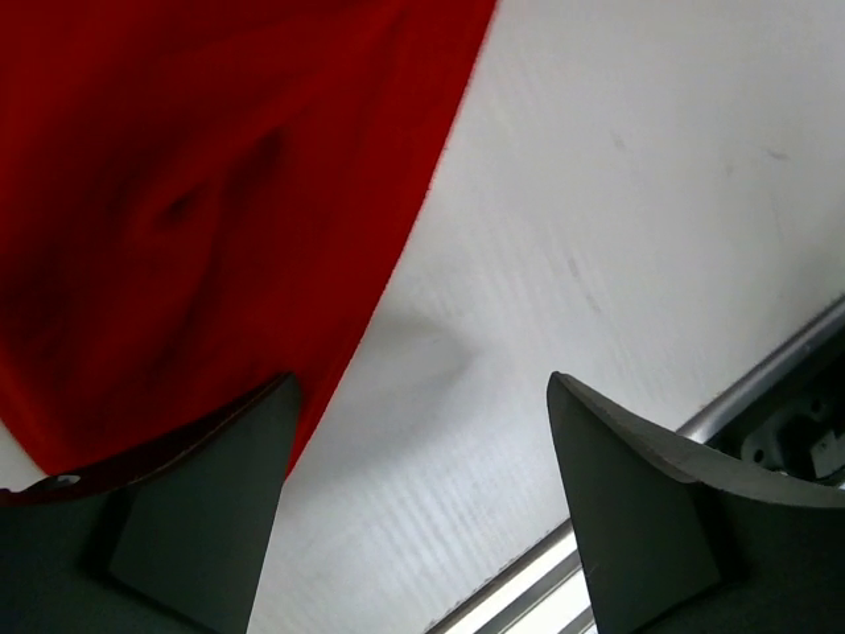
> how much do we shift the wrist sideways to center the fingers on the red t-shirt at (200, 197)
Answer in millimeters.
Left: 57 mm
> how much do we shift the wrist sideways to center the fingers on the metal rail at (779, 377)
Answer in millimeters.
Right: 166 mm
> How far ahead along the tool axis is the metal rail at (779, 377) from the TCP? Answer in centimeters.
5.1 cm
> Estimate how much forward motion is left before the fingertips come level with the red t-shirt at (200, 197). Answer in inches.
1.2 in
